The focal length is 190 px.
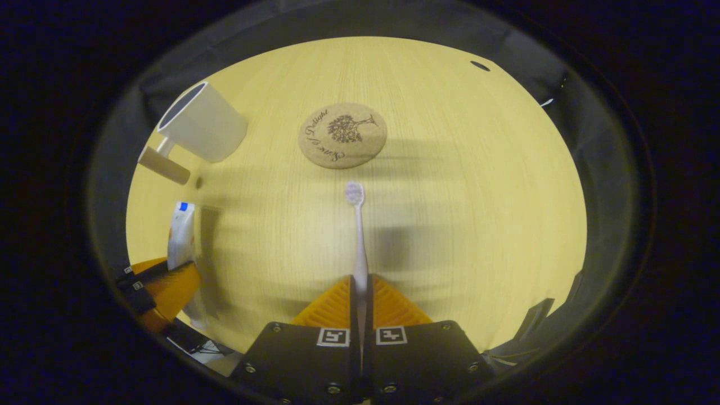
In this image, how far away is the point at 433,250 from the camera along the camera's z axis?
0.151m

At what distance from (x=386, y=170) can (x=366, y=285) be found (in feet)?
0.392

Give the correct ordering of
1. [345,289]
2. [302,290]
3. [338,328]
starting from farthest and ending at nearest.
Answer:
[302,290] → [345,289] → [338,328]

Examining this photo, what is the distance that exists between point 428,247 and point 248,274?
0.596 feet

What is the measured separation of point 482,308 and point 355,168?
0.221 metres

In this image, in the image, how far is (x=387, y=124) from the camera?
0.590 ft

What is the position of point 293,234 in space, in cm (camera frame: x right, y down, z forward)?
(-6.2, 2.9, 15.7)

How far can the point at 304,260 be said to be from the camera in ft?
0.499

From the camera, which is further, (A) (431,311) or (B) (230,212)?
(B) (230,212)

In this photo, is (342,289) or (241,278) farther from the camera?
(241,278)

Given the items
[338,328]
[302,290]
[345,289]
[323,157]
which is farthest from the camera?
[323,157]

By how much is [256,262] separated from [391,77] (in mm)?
324

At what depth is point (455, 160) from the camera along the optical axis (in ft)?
0.556

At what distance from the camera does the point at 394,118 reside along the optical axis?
182 mm

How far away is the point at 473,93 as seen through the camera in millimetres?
197

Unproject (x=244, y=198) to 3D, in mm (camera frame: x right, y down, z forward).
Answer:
(-125, -11, 166)

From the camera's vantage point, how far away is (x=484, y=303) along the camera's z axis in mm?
135

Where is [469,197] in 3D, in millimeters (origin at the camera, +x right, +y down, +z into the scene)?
(111, -11, 161)

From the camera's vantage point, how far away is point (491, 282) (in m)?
0.141

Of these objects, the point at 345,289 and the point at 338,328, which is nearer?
the point at 338,328

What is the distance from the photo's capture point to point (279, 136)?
18.0 cm

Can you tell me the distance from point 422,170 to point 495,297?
18.5 cm

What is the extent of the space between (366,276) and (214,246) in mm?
177
